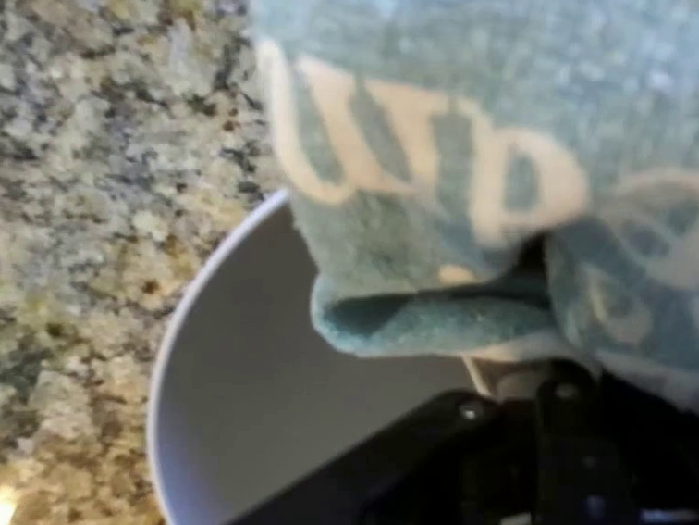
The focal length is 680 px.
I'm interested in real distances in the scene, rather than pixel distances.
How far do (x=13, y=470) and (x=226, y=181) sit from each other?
0.418 feet

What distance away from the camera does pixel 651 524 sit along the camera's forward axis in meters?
0.087

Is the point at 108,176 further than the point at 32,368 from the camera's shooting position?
No

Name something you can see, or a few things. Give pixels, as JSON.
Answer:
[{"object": "grey bowl", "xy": [246, 415]}, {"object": "towel", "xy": [662, 128]}]

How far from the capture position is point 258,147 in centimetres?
20.1

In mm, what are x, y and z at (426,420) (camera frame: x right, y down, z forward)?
(13, 27, 114)

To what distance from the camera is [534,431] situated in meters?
0.109

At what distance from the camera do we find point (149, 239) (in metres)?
0.212

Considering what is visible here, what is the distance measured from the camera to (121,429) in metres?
0.239

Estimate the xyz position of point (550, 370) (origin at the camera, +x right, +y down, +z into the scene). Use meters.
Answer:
(0.040, 0.022, 0.130)

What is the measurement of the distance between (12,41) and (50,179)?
0.119ft

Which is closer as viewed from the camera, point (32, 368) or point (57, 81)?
point (57, 81)

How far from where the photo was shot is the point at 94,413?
236 millimetres

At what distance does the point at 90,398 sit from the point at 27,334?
0.028 meters

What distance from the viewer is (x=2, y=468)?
0.799 feet

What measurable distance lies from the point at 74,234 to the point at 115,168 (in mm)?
24

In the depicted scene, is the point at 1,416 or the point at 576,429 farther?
the point at 1,416

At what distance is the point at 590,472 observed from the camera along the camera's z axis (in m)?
0.091
